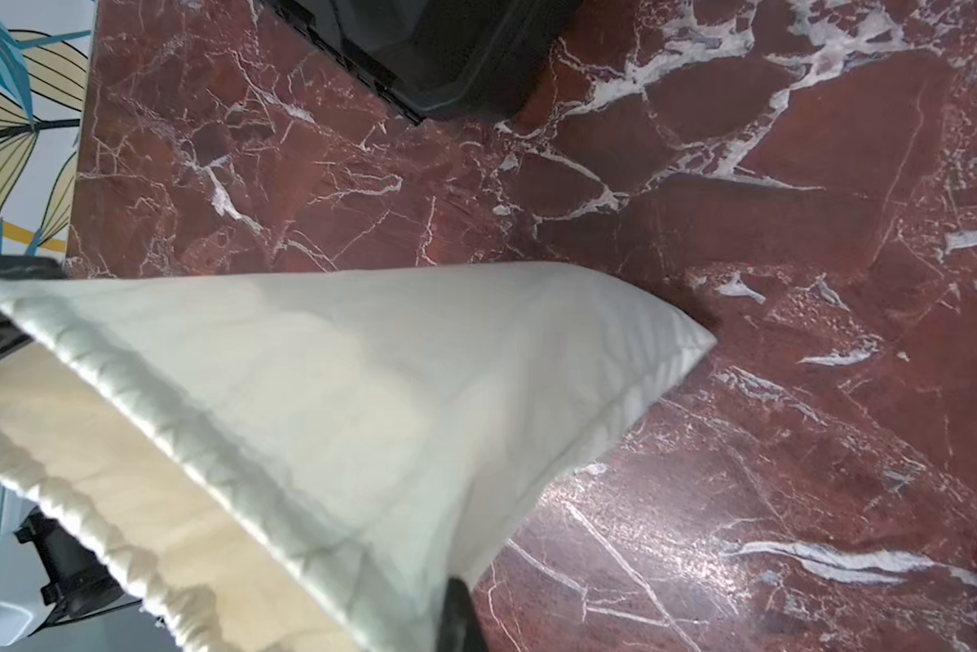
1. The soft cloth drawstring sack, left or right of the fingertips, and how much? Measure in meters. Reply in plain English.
Close to 0.033 metres to the left.
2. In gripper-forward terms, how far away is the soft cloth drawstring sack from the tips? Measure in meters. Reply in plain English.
Still 0.015 metres.
